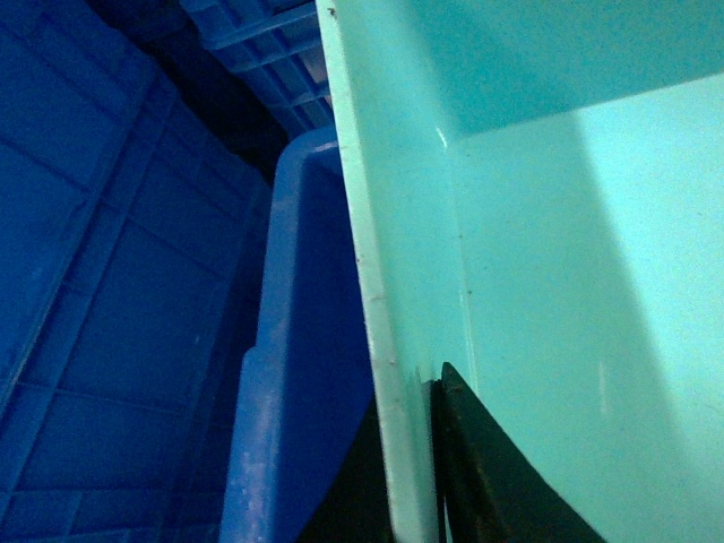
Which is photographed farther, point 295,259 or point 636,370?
point 295,259

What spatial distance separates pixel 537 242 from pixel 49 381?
0.996ft

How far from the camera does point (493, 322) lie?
0.165 metres

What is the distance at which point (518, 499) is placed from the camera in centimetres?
6.5

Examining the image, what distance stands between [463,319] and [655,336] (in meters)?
0.064

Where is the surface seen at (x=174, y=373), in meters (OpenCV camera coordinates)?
(-0.164, 0.076, 0.382)

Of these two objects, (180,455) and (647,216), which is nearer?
(647,216)

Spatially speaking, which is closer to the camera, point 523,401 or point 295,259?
point 523,401

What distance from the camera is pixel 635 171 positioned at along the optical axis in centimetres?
16.6

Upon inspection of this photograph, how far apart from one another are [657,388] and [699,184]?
0.238 feet

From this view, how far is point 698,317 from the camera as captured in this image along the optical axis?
0.500ft

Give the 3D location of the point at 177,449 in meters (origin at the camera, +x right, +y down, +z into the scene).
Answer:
(-0.160, 0.136, 0.375)

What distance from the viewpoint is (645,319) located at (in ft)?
0.512

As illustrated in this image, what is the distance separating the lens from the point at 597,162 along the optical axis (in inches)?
6.67

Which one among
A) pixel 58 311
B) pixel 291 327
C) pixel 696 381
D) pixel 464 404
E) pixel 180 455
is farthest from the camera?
pixel 180 455

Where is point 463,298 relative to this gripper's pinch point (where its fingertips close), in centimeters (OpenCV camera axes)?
(2.4, -1.7, 6.8)

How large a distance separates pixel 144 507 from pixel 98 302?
15.8 cm

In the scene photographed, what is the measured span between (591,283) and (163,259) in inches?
12.89

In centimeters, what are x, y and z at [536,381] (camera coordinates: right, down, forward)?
(5.6, 3.4, 15.8)

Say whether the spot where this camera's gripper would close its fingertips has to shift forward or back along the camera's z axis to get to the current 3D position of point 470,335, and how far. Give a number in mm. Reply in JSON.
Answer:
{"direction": "forward", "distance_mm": 65}

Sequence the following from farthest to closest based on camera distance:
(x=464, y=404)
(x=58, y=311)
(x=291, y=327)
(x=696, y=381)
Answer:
(x=58, y=311) > (x=291, y=327) > (x=696, y=381) > (x=464, y=404)

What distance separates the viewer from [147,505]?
0.347 m

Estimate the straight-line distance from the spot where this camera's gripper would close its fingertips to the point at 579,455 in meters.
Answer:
0.085

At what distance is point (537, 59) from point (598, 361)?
0.340ft

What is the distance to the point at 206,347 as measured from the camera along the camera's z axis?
0.414 meters

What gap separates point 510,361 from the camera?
0.528 ft

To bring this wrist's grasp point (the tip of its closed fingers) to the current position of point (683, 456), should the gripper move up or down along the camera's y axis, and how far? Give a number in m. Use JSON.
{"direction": "down", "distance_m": 0.032}
